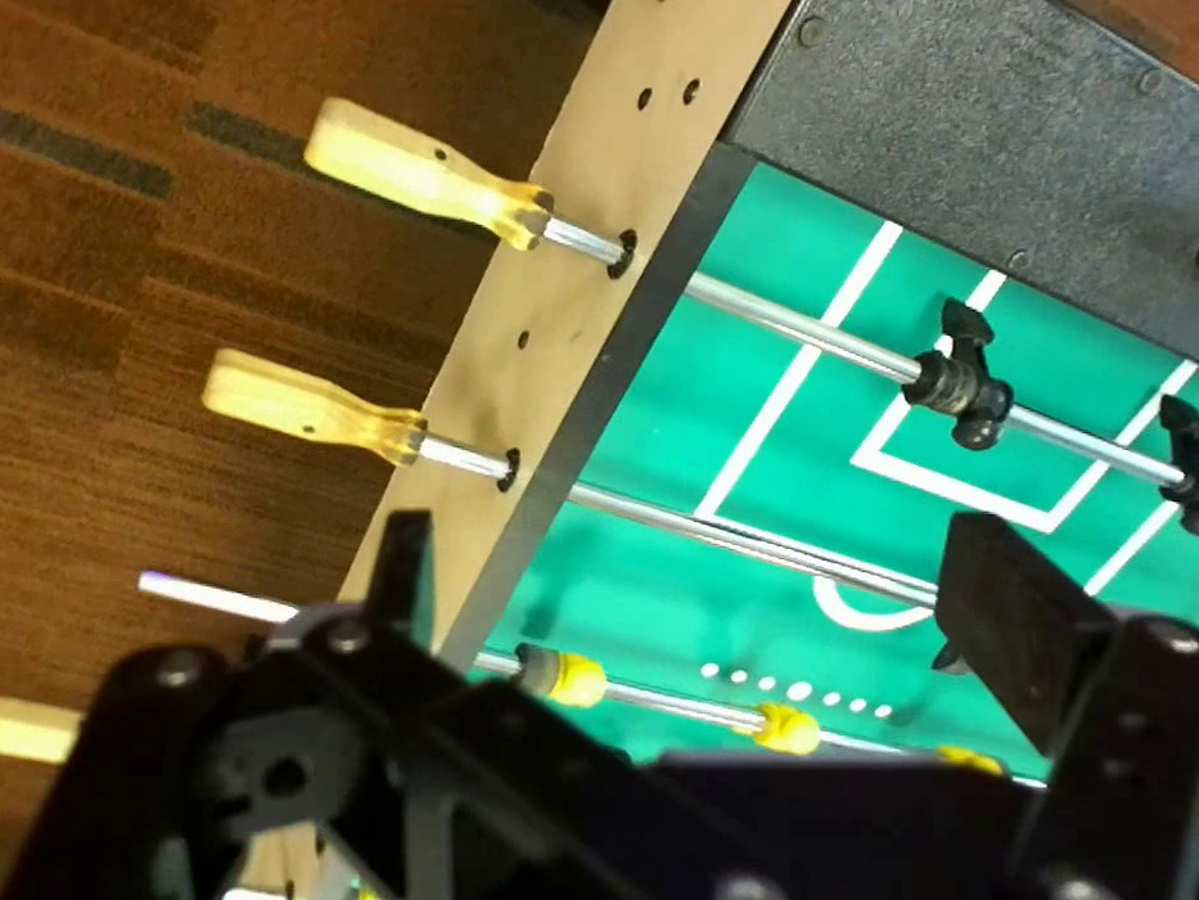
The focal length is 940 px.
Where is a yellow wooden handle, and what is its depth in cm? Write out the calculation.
Position in the image: (373, 152)
Edges: (313, 128), (545, 224)
Apparent size = √((545 - 313)² + (224 - 128)²) = 251 px
Real size ≈ 12.2 cm
Depth = focal length × real size / apparent size = 940 × 12.2 / 251 = 45.7 cm
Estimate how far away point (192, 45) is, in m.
1.22
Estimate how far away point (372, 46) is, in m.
1.24
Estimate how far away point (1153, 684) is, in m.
0.10
